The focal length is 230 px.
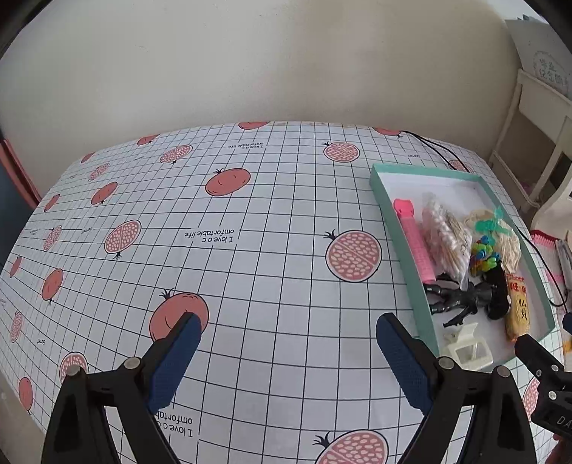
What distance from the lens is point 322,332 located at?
19.5 cm

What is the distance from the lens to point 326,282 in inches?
8.96

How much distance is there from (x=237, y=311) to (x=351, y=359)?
11.6cm

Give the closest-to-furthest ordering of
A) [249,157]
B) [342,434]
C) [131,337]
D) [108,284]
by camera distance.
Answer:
[342,434] → [131,337] → [108,284] → [249,157]

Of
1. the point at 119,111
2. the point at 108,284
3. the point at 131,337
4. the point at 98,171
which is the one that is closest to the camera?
the point at 131,337

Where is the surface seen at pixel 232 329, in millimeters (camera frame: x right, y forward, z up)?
(-51, 200, -91)

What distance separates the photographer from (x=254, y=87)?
1.537 ft

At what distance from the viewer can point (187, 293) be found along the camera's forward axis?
0.740 feet

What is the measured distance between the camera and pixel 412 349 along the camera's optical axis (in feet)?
0.237

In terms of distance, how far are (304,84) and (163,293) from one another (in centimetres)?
49.8

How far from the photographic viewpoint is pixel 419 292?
0.188 meters

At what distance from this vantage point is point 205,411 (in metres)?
0.148

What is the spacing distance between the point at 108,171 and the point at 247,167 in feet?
1.232

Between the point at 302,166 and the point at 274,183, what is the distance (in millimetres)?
59

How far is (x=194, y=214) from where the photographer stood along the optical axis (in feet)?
0.987

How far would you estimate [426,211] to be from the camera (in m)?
0.210

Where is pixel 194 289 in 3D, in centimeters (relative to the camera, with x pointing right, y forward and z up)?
(-9.8, 22.9, -6.0)

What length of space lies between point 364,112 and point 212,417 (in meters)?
0.615

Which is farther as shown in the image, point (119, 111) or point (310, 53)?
point (119, 111)

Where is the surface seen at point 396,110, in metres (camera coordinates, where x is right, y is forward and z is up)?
(0.263, 0.458, 0.298)

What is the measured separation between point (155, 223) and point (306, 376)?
0.280m

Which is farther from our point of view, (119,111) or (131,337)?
(119,111)

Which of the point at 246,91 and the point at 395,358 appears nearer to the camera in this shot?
the point at 395,358
